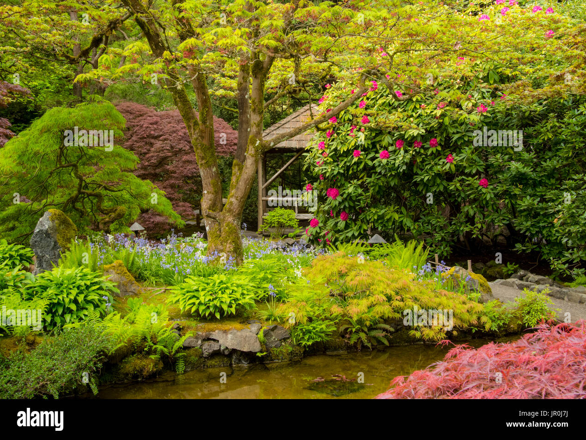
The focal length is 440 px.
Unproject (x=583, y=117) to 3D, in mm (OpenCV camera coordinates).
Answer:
(4822, -1697, 7224)

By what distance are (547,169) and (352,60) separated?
388 cm

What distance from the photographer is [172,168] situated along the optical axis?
12949mm

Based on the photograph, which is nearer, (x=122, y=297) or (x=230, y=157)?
(x=122, y=297)

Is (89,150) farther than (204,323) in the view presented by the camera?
Yes

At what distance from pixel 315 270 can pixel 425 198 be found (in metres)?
4.03

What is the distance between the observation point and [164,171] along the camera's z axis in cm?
1328

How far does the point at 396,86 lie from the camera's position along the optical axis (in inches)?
280

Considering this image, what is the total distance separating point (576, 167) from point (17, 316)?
845 centimetres

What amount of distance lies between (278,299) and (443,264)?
10.2 ft

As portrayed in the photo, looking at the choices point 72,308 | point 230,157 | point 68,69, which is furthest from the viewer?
point 230,157

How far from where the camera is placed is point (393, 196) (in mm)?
9088

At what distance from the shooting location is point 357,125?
8.49 meters

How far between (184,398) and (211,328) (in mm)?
1043

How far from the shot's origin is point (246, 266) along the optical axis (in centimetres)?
687

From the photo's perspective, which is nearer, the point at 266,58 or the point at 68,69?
the point at 266,58

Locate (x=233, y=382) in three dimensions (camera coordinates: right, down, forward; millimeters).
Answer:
(-636, 1751, 4691)

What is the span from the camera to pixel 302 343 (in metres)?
5.33

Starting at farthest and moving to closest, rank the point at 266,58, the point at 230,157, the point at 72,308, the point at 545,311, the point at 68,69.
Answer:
the point at 230,157 > the point at 68,69 > the point at 266,58 > the point at 545,311 > the point at 72,308

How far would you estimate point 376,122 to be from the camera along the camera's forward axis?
26.3ft

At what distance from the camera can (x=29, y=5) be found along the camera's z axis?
903cm

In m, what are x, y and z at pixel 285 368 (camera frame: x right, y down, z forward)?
(-0.08, 1.72, 5.05)

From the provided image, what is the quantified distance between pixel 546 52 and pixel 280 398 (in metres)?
7.55
